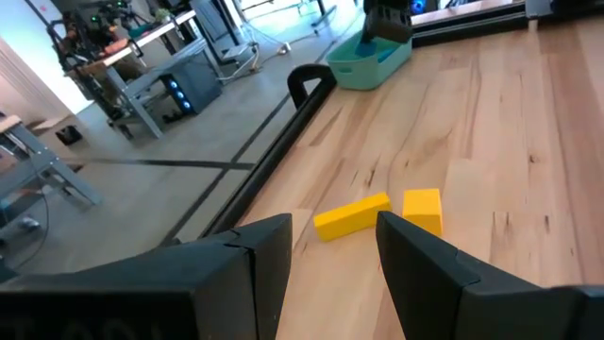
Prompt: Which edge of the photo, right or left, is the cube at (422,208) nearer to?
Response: right

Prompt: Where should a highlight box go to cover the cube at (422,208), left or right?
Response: right

